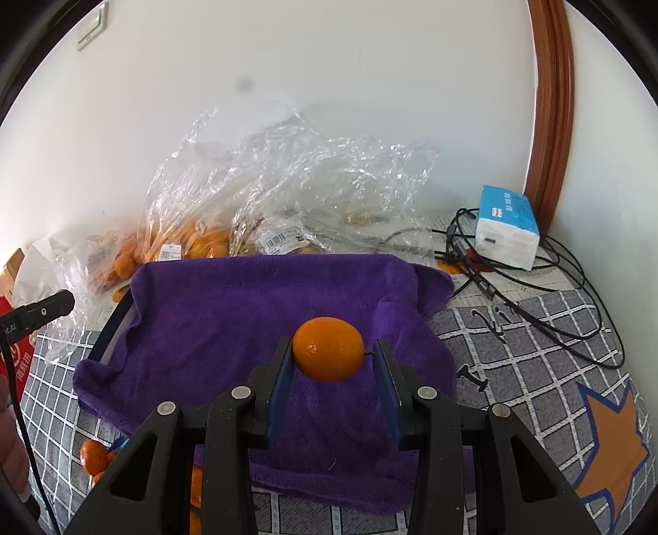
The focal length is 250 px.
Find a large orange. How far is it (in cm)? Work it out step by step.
Pixel: (327, 348)
Opposite edges: (292, 349), (363, 349)
Span in the image = 363 - 292 = 71 px
True span ~ 3.1 cm
Depth = focal length * true span / span in the image = 250 * 3.1 / 71 = 10.9 cm
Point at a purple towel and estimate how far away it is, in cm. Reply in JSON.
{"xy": [209, 320], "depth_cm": 24.6}
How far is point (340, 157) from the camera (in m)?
0.271
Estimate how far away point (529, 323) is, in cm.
21.1
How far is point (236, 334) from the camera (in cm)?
23.1
